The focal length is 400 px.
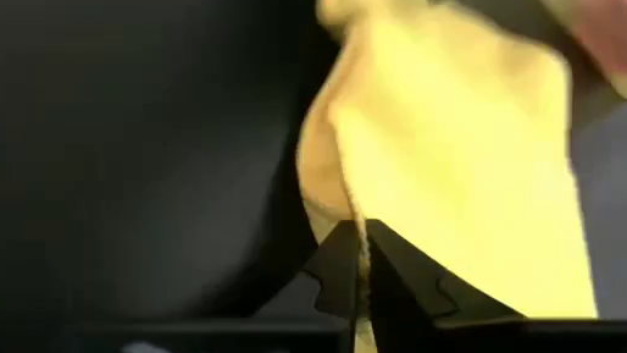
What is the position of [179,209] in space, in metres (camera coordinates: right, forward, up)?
(-0.040, 0.120, -0.010)

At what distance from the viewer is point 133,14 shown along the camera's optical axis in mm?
136

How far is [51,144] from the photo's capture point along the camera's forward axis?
110 millimetres

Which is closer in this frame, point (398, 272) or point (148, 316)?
point (398, 272)

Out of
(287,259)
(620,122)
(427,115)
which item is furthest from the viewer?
(620,122)

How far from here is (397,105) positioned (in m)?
0.154

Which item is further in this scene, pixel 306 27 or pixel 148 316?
pixel 306 27

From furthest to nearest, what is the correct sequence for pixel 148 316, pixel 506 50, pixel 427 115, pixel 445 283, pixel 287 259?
pixel 506 50 > pixel 427 115 > pixel 287 259 > pixel 148 316 > pixel 445 283

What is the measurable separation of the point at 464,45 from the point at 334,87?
96 millimetres

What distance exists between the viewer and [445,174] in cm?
16.0

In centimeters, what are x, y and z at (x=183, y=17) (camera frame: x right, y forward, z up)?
(-4.8, 14.5, 5.8)

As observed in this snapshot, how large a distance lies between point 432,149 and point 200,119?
90mm

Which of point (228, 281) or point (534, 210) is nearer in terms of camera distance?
point (228, 281)

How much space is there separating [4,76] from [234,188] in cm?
7.1

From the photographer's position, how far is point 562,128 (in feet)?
0.704

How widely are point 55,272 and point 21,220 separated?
0.016 m

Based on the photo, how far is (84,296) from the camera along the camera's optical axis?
101mm

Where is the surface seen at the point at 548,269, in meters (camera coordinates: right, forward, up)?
(0.106, 0.177, -0.042)

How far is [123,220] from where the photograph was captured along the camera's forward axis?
0.112m

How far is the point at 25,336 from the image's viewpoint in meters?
0.093

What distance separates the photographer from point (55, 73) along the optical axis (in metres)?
0.116

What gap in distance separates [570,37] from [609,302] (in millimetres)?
230

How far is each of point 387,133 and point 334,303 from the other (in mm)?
97
